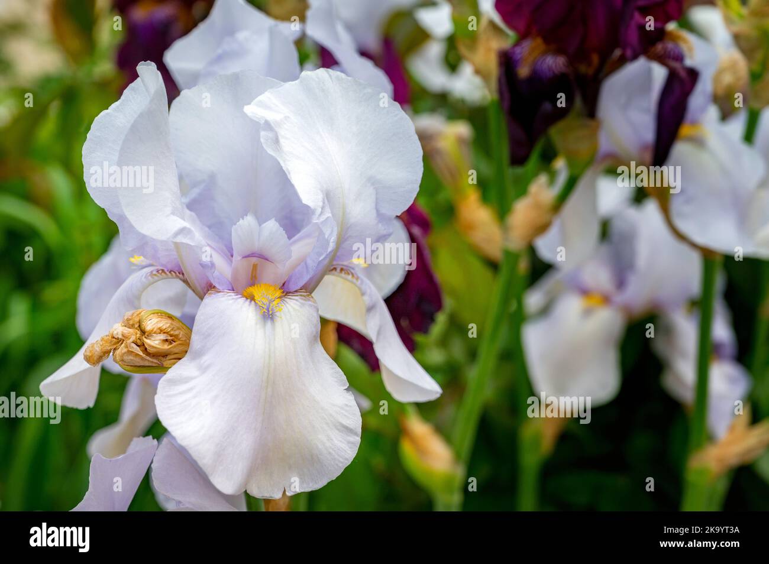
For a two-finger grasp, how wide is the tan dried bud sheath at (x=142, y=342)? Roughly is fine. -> 2 centimeters
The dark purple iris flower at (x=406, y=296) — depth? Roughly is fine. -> 41 centimeters
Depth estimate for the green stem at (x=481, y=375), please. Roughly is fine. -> 44 centimeters
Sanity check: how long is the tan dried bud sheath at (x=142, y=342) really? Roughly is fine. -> 3 centimeters
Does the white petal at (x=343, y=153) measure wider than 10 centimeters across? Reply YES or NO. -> NO
